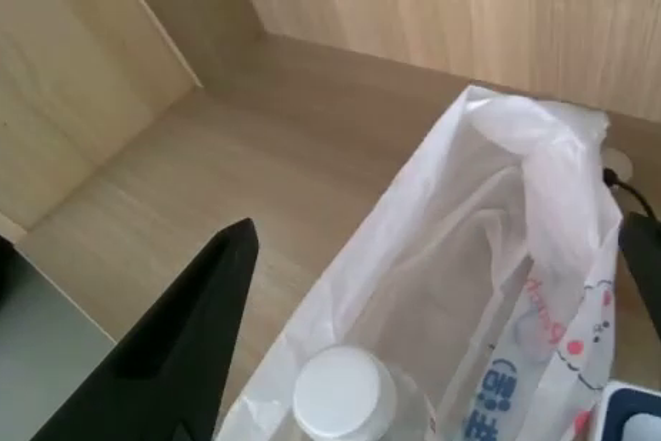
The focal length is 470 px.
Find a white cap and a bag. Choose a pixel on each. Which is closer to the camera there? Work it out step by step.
White cap: at (346, 394), depth ≈ 17.0 cm
Bag: at (463, 286), depth ≈ 39.5 cm
Depths: 17.0 < 39.5
Answer: white cap
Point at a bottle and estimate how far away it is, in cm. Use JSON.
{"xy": [364, 416], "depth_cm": 16.5}
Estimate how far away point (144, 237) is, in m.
0.53
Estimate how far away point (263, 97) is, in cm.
63.8
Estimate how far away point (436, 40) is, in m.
0.55
